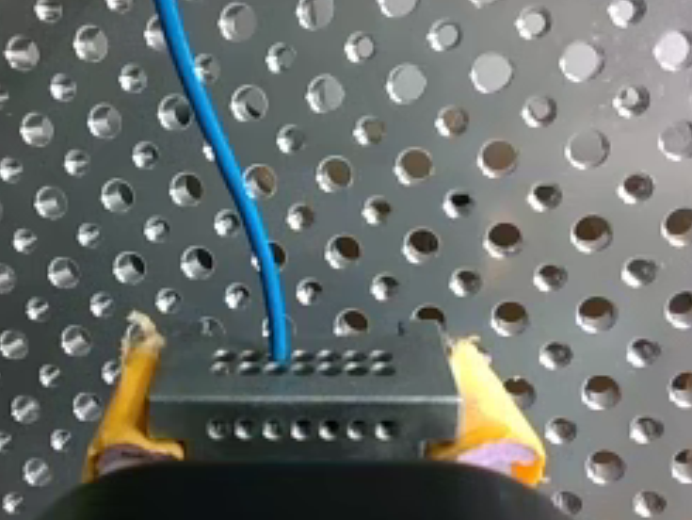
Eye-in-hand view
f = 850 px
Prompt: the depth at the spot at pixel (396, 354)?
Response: Estimated at 12.3 cm.

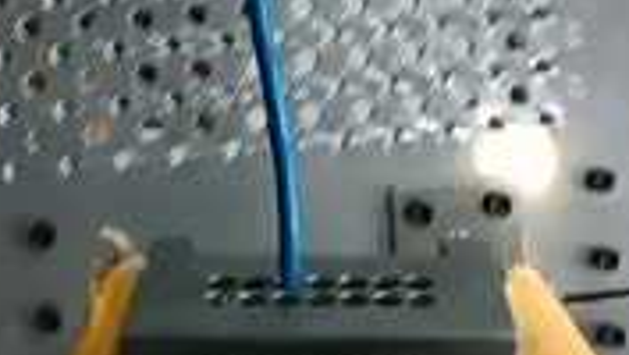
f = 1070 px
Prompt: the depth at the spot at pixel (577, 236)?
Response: Estimated at 41.5 cm.

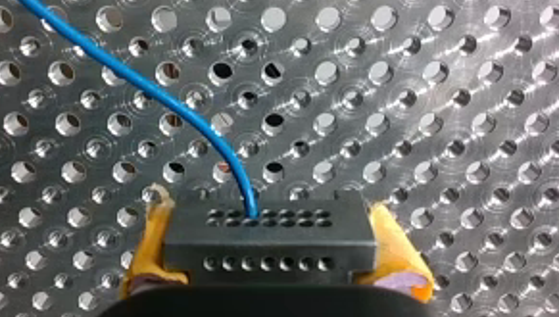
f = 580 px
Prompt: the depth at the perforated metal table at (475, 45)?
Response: Estimated at 21.5 cm.

